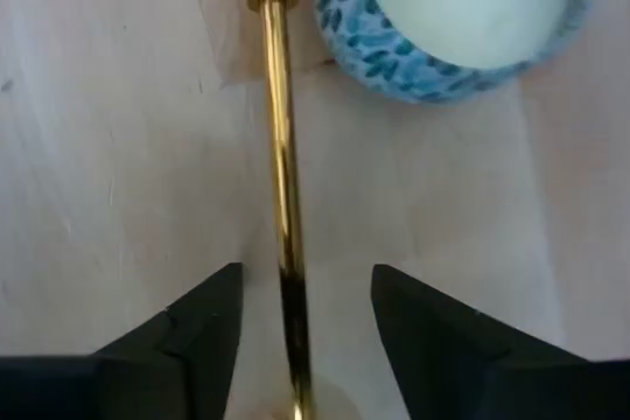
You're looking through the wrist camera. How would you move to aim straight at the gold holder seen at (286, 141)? Lining up the fingers on the gold holder seen at (286, 141) means moving them 0.3 inches left and 1.6 inches up.
